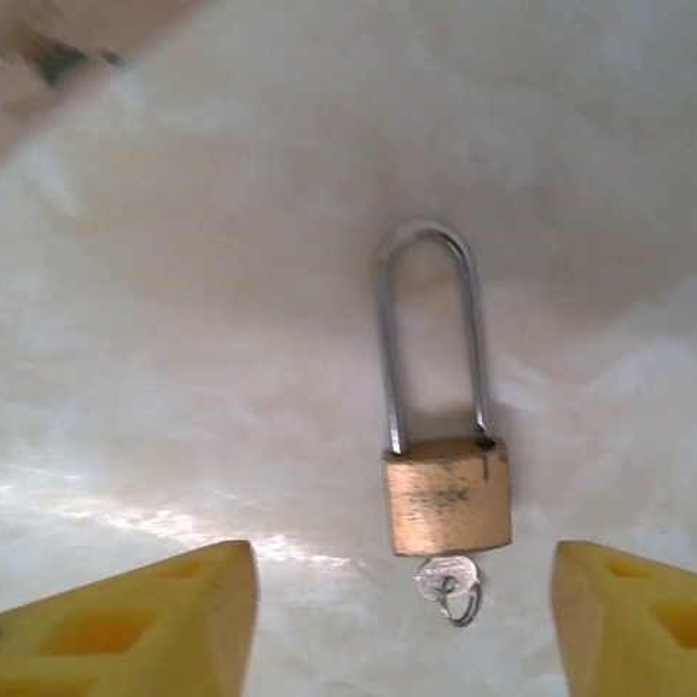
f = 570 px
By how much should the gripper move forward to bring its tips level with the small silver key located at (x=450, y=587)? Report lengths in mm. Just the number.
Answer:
42
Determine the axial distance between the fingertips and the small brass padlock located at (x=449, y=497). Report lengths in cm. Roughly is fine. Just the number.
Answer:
4
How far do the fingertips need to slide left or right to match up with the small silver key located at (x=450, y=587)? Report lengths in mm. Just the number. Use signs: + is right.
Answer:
12
